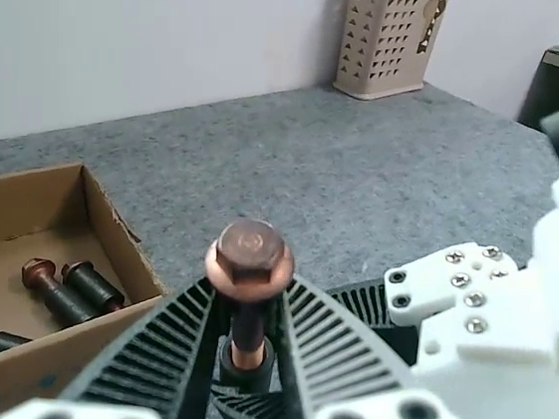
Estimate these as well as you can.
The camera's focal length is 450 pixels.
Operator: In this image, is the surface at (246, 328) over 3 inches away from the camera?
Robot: yes
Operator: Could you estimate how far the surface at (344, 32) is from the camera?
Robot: 30.4 inches
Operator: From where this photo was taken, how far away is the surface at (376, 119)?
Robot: 28.9 inches
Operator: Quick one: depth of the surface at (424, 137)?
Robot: 27.8 inches
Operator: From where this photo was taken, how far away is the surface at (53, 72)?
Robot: 21.8 inches
